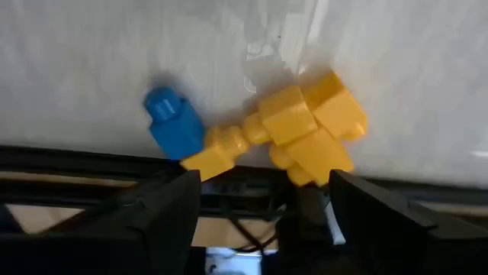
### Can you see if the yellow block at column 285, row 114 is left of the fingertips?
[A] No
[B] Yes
[A] No

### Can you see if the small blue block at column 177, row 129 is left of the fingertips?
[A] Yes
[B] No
[A] Yes

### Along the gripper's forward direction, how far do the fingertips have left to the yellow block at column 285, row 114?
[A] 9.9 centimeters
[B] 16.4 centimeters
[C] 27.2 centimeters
[A] 9.9 centimeters

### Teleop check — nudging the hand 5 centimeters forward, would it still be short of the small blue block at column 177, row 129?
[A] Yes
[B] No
[A] Yes

